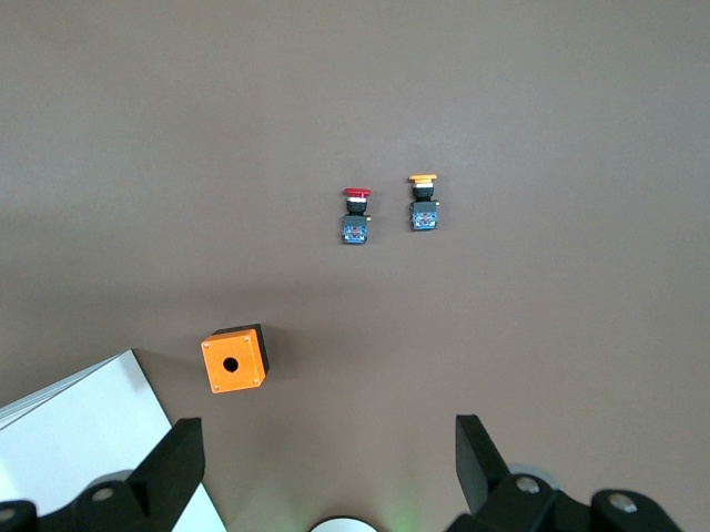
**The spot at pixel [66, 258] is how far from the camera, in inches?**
25.7

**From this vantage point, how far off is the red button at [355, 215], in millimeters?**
619

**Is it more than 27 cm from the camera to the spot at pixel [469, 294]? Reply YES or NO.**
YES

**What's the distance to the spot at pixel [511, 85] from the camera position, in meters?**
0.600

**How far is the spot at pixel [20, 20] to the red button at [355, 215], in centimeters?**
54.6

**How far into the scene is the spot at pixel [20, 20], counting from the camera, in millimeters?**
603

